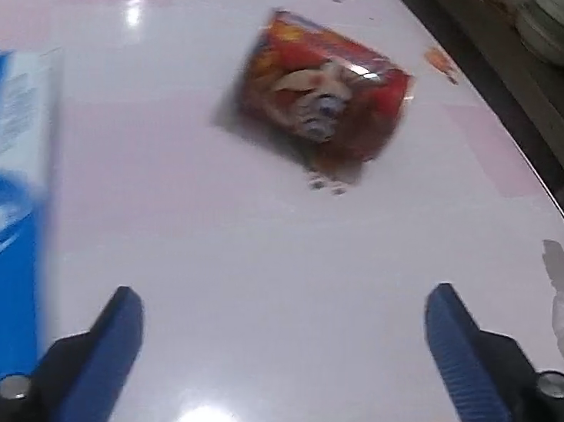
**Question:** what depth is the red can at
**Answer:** 9.7 in

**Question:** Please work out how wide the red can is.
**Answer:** 2.4 in

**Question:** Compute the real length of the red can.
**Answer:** 3.5 in

